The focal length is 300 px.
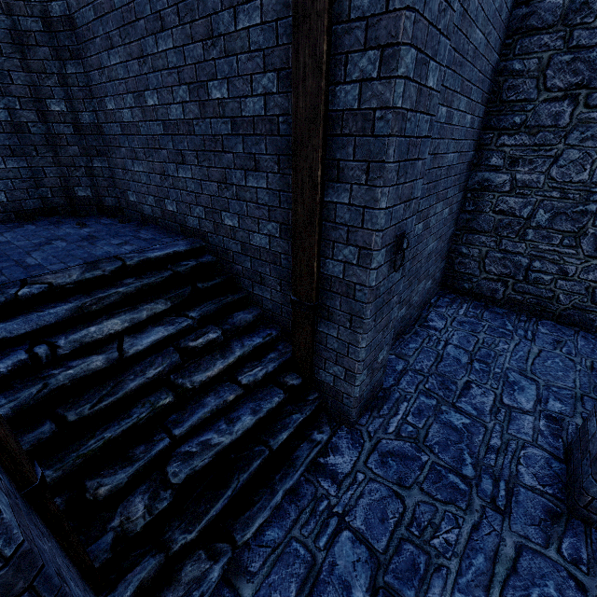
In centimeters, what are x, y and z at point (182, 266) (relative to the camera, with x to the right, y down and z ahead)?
(-168, -46, 431)

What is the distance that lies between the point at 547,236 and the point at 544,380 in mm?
2952

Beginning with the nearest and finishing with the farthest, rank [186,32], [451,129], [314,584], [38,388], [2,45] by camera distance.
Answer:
[314,584] → [38,388] → [186,32] → [451,129] → [2,45]

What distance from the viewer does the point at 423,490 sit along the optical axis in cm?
324

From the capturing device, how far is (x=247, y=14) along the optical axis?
2.92m

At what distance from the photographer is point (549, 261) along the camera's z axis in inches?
237

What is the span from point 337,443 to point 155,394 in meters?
2.23

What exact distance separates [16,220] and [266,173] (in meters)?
5.48

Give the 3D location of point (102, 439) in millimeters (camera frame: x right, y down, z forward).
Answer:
(-1773, 1276, 2695)

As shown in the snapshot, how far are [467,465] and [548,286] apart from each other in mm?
4726

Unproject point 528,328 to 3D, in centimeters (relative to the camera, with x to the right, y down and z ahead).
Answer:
(469, 62, 609)

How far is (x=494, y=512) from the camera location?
3.05m

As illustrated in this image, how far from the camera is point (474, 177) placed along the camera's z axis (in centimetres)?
630

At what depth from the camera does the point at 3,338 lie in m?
2.89

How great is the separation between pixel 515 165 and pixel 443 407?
4930 mm

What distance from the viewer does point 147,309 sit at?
3693 millimetres

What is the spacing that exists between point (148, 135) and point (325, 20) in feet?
11.6

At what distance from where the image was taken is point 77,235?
4895 mm

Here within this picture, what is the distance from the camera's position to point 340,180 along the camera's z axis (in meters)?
2.72

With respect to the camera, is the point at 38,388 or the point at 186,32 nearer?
the point at 38,388

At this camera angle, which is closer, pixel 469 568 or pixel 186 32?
pixel 469 568

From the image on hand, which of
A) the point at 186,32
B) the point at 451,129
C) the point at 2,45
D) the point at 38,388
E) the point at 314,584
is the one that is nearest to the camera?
the point at 314,584

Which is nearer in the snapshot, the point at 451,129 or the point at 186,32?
the point at 186,32
